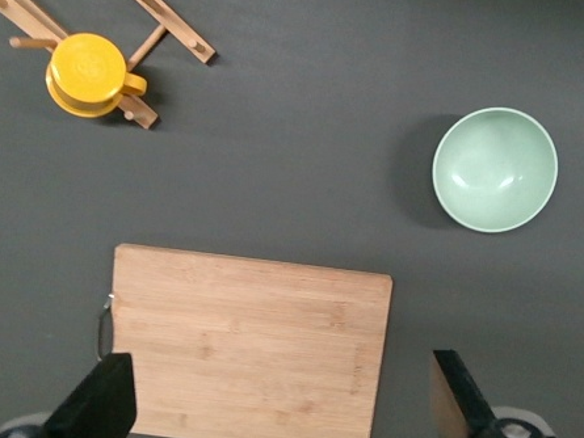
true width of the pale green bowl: 14 cm
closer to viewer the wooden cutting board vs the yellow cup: The yellow cup
